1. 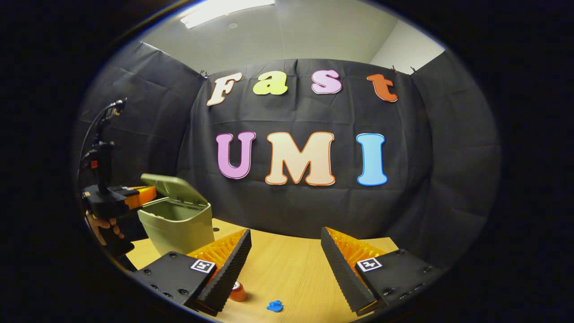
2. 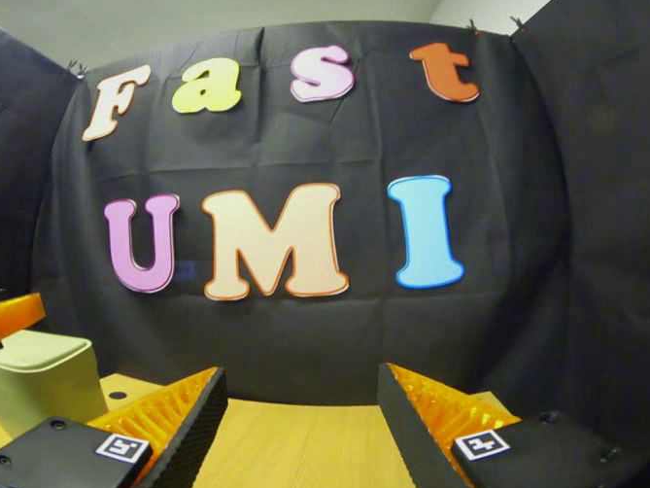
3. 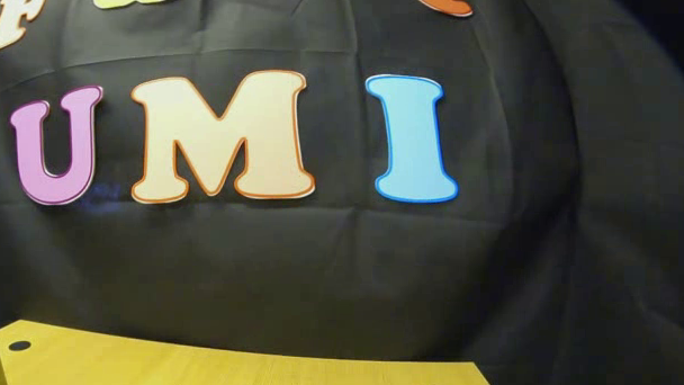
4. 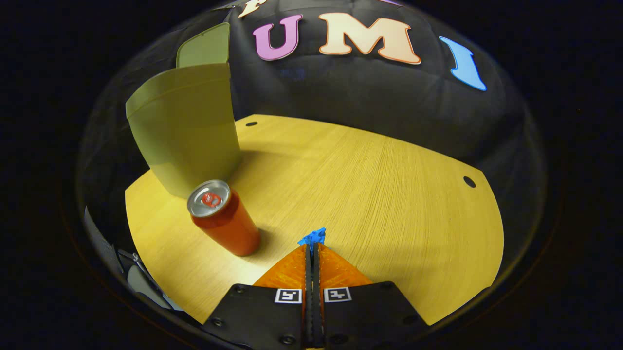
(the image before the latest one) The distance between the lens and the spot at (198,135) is 666 mm.
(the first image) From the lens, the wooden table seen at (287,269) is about 433 mm away.
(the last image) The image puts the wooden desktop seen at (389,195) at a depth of 266 mm.
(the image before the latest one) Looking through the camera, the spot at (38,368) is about 403 mm away.
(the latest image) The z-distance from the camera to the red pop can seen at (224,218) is 130 mm.
